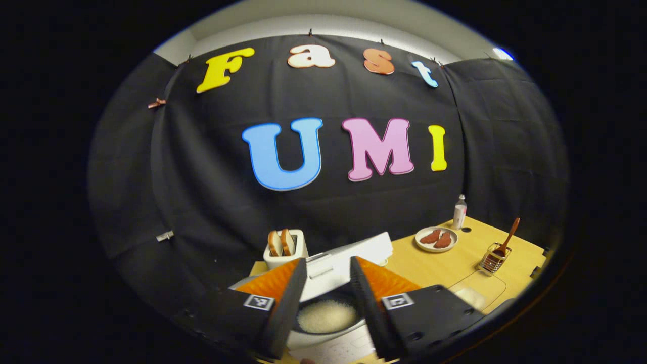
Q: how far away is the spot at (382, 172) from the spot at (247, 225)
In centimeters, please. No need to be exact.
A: 66 centimeters
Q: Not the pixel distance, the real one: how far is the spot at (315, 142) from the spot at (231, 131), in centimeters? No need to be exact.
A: 36 centimeters
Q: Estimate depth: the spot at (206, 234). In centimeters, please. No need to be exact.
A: 58 centimeters
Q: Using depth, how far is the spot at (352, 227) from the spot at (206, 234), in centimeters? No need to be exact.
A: 69 centimeters
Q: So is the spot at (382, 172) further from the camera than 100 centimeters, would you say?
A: no
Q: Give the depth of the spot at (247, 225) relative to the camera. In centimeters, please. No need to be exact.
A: 63 centimeters
